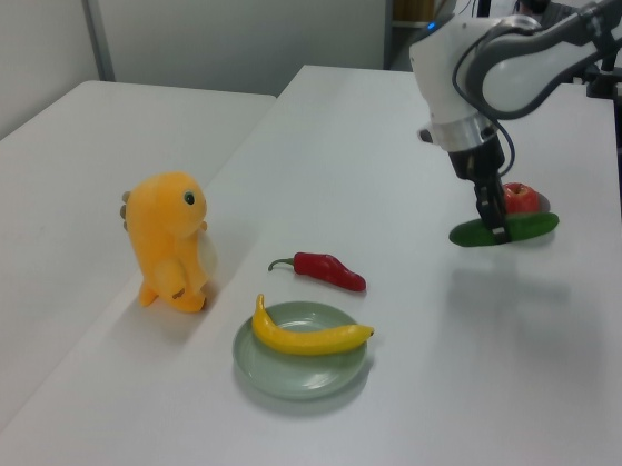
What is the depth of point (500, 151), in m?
1.008
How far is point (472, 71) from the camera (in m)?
0.862
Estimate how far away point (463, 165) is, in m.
1.014
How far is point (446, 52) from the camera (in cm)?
92.5
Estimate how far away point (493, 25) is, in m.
0.914
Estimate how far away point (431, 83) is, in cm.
95.3
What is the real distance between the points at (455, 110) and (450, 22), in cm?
12.0
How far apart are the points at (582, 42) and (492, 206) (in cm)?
27.2
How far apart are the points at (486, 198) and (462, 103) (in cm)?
14.9
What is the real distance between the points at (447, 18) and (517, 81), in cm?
16.2
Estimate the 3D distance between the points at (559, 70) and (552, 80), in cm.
1.4
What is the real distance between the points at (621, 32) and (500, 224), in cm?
32.5
